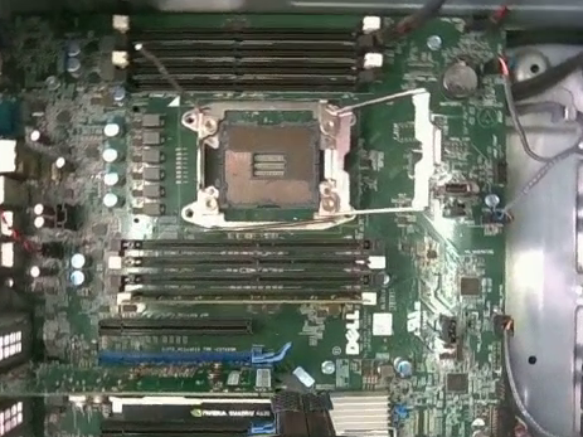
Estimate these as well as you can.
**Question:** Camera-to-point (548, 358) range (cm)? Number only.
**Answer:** 31.1

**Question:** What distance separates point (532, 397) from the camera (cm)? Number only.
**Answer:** 30.7

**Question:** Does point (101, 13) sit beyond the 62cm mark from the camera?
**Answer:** nope

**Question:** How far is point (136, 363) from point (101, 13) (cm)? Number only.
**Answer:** 20.8

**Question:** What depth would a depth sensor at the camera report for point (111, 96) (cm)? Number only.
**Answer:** 29.8

